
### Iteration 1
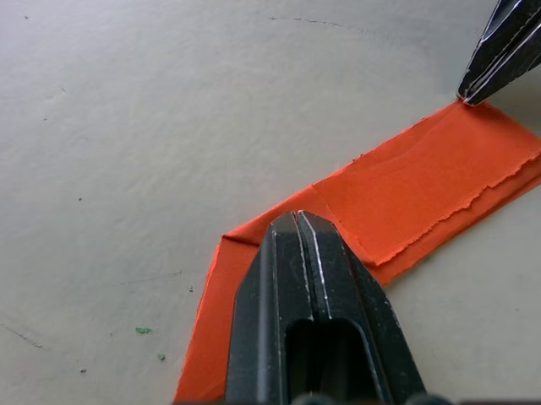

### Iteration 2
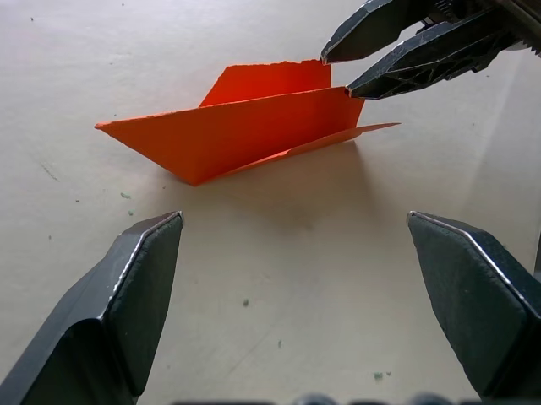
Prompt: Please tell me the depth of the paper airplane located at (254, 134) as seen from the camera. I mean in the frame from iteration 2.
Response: 0.163 metres.

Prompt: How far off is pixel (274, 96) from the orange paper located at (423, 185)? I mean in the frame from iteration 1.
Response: 0.065 metres.

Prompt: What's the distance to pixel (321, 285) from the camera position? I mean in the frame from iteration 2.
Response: 0.155 metres.

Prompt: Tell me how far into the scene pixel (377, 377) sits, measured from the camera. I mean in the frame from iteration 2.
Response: 0.136 metres.

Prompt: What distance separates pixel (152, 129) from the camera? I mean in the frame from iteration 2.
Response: 0.132 metres.

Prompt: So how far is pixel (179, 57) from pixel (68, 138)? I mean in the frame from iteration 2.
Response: 0.095 metres.

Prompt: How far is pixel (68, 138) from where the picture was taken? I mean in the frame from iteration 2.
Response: 0.165 metres.

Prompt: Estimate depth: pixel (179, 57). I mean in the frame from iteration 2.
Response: 0.222 metres.

